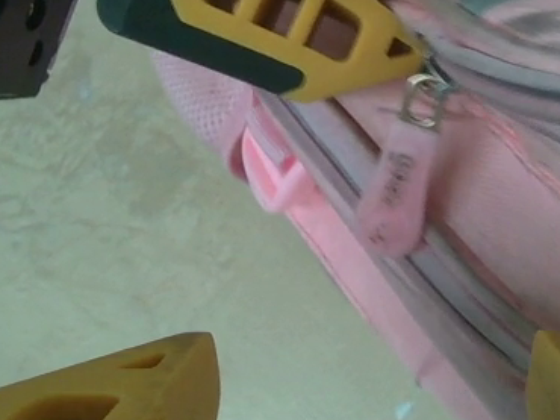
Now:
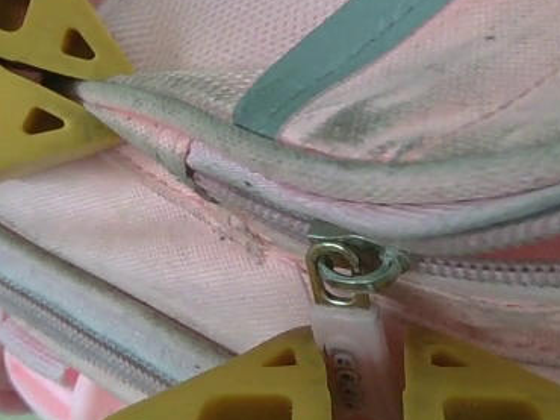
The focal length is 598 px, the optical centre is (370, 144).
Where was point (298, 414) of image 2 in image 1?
on the gripper
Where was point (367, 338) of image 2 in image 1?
moved
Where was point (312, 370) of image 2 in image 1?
on the gripper
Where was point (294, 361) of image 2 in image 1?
on the gripper
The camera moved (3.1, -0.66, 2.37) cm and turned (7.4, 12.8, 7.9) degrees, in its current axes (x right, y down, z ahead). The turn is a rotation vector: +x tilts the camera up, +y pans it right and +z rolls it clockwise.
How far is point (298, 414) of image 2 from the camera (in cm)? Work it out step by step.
Same point in image 1: it moves with the camera, so can't triangulate
Depth by eye ≈ 6.8 cm
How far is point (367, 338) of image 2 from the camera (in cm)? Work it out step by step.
Same point in image 1: it moved, so can't triangulate
Depth by eye ≈ 8.1 cm
